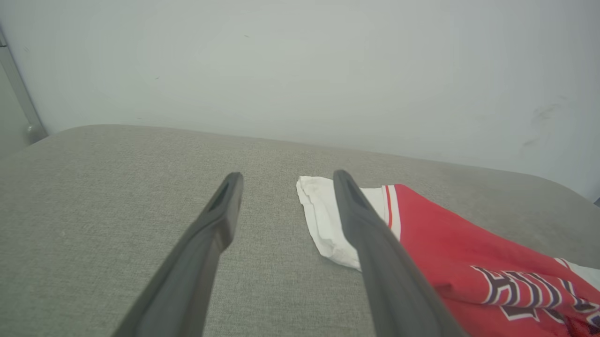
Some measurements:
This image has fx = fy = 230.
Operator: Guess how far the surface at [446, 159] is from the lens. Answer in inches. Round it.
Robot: The surface at [446, 159] sits 27 inches from the camera.
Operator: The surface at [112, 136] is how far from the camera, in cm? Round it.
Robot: From where the picture was taken, the surface at [112, 136] is about 38 centimetres away.
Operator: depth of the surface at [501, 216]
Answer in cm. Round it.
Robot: The surface at [501, 216] has a depth from the camera of 33 centimetres.
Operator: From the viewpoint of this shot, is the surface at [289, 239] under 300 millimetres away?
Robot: Yep
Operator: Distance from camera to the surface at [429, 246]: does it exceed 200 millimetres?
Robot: Yep
